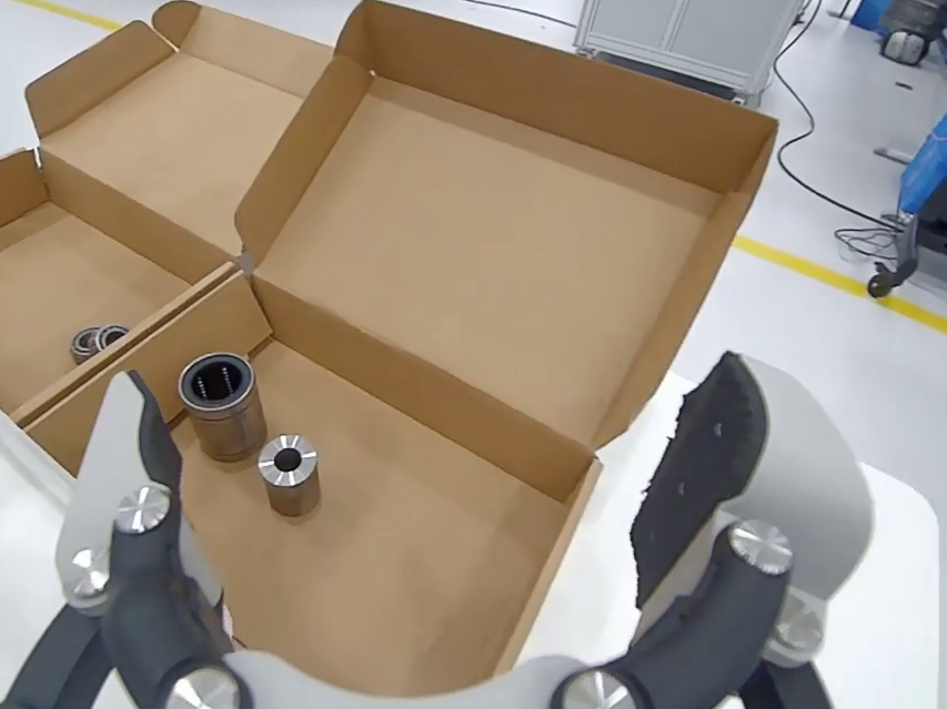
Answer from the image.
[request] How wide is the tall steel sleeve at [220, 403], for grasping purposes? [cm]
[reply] 4.5 cm
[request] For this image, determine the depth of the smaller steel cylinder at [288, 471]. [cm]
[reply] 36.9 cm
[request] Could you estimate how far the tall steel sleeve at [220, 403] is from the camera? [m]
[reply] 0.352 m
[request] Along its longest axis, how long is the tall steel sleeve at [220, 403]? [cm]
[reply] 8.2 cm
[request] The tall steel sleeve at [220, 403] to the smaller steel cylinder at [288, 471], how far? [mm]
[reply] 66 mm
